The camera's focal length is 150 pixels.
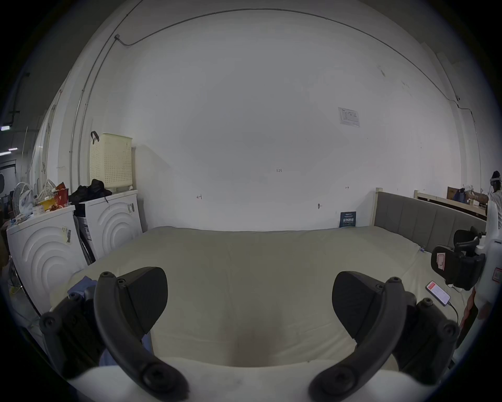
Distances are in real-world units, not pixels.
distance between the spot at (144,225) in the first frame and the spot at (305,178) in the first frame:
155.9 cm
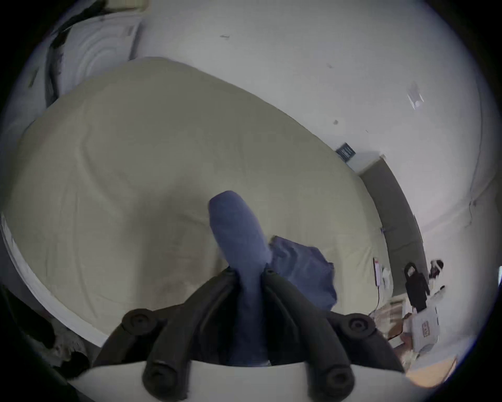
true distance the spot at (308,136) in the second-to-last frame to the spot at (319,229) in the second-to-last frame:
77.0 cm
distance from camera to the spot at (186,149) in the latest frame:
32.4 cm
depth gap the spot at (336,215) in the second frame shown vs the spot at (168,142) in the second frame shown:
21.5 cm
